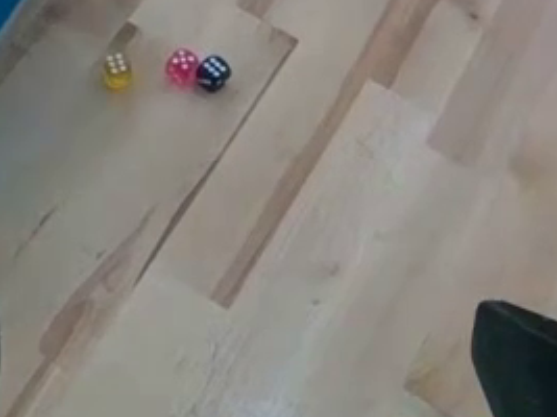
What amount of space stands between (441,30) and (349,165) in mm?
108

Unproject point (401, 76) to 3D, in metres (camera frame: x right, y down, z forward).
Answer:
(0.067, -0.074, 0.393)

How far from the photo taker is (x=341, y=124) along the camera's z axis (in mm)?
374

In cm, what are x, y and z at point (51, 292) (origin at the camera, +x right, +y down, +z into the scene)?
(-10.9, 4.0, 31.1)

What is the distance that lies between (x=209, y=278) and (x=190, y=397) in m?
0.057

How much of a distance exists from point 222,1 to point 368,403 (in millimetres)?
233

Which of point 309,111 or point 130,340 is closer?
point 130,340

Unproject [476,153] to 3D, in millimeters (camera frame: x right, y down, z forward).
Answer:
(105, -30, 384)

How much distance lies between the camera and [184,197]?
1.121ft

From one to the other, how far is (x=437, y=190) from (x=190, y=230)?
0.434ft

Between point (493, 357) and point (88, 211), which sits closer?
point (493, 357)

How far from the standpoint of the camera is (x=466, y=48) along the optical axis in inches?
16.07

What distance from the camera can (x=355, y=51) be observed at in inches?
15.49

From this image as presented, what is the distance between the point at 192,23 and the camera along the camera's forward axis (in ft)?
1.245

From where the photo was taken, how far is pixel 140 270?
1.062 feet

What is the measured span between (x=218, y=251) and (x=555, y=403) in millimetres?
251

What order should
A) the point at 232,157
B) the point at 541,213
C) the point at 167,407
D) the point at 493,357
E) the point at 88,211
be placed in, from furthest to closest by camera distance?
the point at 541,213 → the point at 232,157 → the point at 88,211 → the point at 167,407 → the point at 493,357

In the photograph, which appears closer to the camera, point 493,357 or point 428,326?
point 493,357

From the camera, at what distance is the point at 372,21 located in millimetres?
403

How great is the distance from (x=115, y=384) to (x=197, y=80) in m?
0.165

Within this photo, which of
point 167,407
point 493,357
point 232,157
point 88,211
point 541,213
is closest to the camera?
point 493,357

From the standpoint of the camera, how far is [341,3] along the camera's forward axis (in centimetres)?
40.4

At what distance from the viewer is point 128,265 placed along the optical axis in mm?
323
